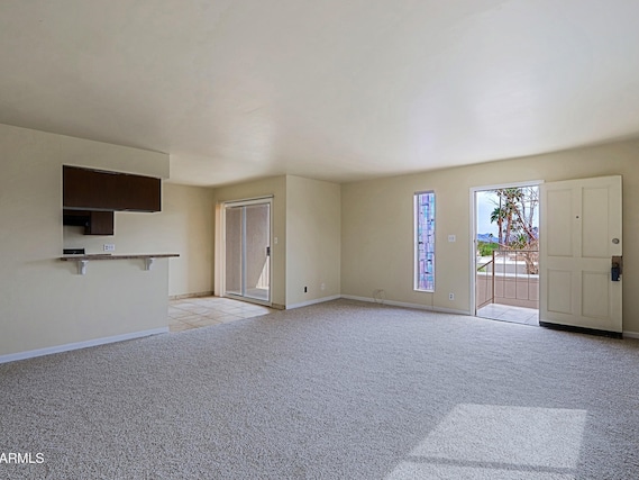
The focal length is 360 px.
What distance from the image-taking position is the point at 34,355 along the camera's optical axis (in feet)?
12.5

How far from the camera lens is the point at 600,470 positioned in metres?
1.92

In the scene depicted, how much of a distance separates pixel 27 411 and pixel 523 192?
1011 centimetres

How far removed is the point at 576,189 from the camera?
15.1 feet

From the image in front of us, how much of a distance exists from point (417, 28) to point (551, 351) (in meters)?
3.68

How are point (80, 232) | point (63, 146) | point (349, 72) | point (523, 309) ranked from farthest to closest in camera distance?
point (523, 309)
point (80, 232)
point (63, 146)
point (349, 72)

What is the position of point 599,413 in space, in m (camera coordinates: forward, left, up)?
(2.53, -2.00, -1.24)

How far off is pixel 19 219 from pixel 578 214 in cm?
654

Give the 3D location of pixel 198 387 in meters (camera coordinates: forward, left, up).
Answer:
(3.03, 1.03, -1.25)

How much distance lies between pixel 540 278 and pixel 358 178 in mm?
3426

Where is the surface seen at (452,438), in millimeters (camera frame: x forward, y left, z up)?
(2247, -838, -1258)

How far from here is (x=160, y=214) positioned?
7109 millimetres

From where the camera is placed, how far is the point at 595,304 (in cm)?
450

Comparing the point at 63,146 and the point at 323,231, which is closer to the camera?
the point at 63,146

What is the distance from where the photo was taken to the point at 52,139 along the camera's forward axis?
156 inches

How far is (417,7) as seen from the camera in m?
1.82

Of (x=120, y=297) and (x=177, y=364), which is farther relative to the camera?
(x=120, y=297)

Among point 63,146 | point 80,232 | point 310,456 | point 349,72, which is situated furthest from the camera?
point 80,232

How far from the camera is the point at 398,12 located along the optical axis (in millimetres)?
1869

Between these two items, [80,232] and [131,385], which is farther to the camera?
[80,232]

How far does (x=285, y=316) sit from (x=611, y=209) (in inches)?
184

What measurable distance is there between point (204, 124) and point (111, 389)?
258 cm

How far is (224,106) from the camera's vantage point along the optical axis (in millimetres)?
3178
